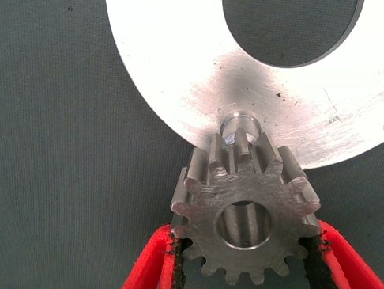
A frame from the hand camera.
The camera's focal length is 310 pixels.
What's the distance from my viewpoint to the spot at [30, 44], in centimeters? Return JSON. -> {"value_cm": 13.4}
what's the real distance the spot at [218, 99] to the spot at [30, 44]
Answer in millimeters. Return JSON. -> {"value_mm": 83}
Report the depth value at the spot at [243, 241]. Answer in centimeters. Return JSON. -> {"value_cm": 8.4}
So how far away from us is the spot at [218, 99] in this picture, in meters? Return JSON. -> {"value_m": 0.123}
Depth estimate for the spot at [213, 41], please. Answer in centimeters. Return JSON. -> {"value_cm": 11.6}
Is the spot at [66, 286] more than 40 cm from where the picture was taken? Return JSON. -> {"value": false}
